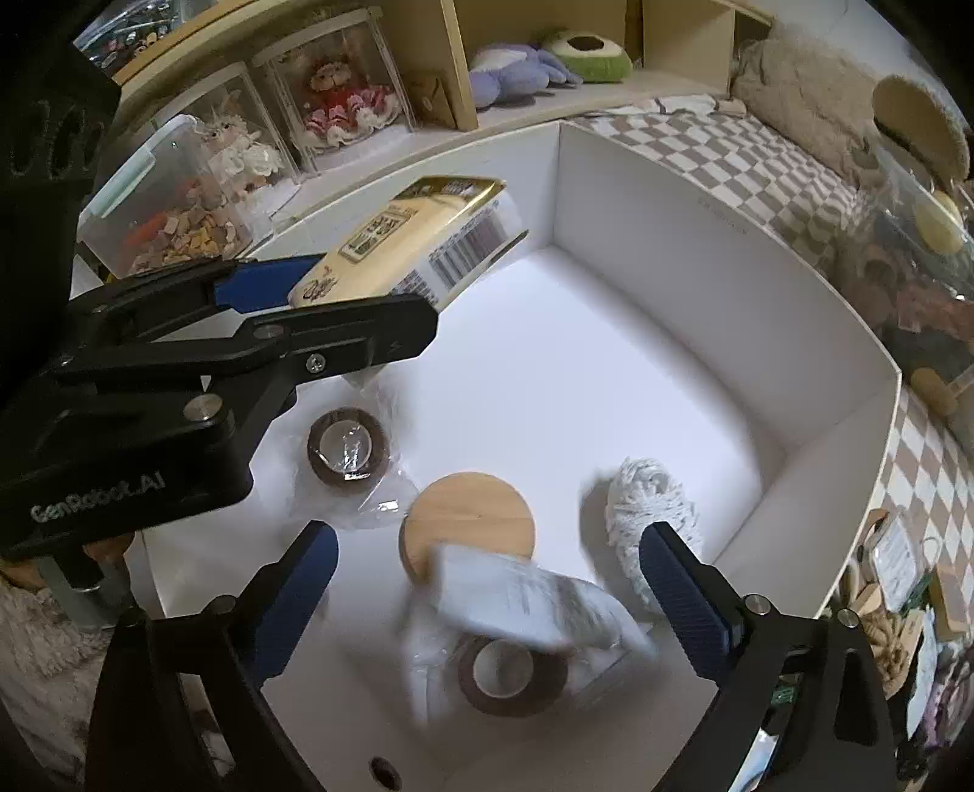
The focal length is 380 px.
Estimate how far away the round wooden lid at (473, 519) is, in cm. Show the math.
Actual size ~ 6.9 cm
Opposite edges: (400, 536), (529, 507)
Size in the image = sqrt((529 - 400)**2 + (536 - 507)**2) = 132 px
Depth = focal length * actual size / size in the image = 380 * 6.9 / 132 = 19.9 cm
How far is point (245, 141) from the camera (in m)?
0.29
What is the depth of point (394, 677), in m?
0.17
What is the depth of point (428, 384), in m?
0.24
